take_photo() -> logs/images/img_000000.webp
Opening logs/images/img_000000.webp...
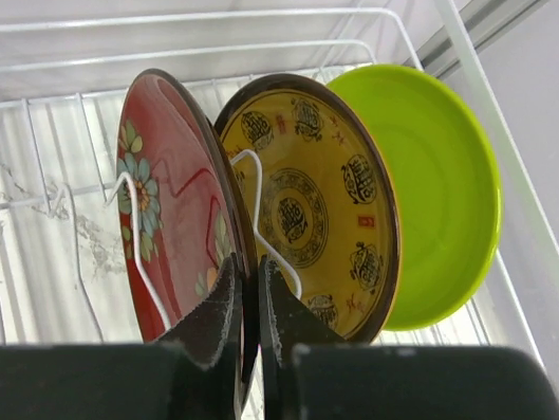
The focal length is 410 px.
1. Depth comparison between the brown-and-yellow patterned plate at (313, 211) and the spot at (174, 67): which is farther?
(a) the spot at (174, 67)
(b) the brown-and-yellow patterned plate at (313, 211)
(a) the spot at (174, 67)
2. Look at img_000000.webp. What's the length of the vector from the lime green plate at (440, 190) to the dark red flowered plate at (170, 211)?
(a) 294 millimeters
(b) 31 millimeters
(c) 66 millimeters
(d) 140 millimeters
(d) 140 millimeters
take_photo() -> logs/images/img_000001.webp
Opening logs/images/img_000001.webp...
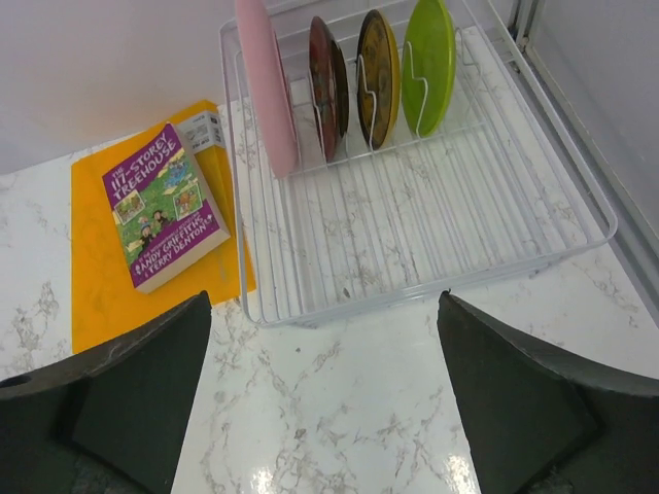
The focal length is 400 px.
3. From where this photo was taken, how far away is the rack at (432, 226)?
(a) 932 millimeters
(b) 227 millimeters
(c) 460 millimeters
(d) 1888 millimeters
(c) 460 millimeters
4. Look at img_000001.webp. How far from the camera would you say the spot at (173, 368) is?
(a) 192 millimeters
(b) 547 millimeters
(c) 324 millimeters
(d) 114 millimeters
(d) 114 millimeters
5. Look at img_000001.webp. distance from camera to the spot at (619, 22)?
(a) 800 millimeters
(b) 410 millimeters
(b) 410 millimeters
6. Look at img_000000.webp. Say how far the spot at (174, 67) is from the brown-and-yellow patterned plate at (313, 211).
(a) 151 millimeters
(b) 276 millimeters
(a) 151 millimeters
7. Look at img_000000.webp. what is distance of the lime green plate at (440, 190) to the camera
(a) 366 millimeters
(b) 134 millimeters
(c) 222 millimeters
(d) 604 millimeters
(c) 222 millimeters
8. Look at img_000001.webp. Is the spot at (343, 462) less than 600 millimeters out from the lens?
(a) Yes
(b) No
(a) Yes
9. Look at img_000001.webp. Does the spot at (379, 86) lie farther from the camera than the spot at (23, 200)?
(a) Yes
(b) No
(b) No
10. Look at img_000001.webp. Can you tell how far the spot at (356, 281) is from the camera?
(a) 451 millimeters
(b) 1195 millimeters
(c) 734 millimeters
(a) 451 millimeters
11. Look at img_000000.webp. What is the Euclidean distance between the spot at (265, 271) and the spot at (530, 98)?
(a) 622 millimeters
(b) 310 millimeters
(b) 310 millimeters
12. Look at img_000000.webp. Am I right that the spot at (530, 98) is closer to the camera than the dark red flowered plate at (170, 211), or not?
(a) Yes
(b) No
(b) No
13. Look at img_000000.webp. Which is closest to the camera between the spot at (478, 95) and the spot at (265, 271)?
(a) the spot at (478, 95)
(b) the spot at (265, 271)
(b) the spot at (265, 271)
